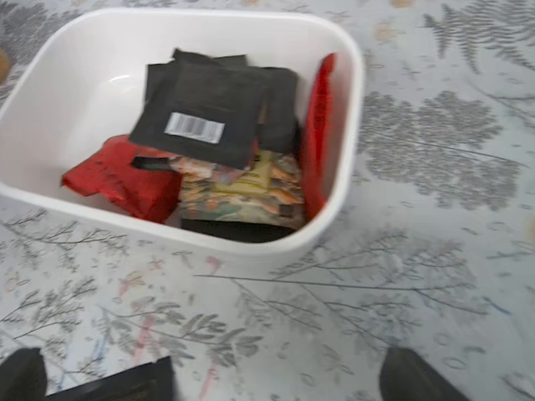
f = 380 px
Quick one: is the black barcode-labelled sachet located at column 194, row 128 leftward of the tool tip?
yes
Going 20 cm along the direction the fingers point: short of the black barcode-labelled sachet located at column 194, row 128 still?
no
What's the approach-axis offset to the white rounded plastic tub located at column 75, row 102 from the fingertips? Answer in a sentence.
Counting only the direction the gripper points, the white rounded plastic tub located at column 75, row 102 is ahead of the jaw tips by 25.2 cm.
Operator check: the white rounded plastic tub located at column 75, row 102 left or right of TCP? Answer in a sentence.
To grasp the white rounded plastic tub located at column 75, row 102, the jaws have to slide left.
